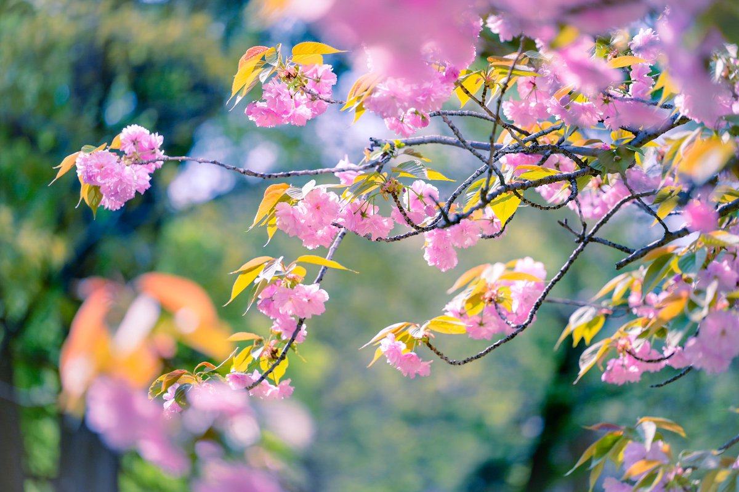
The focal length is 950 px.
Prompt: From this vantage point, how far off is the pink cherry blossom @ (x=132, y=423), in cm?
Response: 57.4

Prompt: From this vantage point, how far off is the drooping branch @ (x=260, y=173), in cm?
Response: 110.4

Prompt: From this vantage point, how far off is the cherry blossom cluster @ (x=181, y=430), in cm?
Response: 60.7

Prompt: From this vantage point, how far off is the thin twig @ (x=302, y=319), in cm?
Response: 112.1

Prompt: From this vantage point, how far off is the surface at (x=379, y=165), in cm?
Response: 109.9

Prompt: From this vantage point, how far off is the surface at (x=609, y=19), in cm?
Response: 59.7

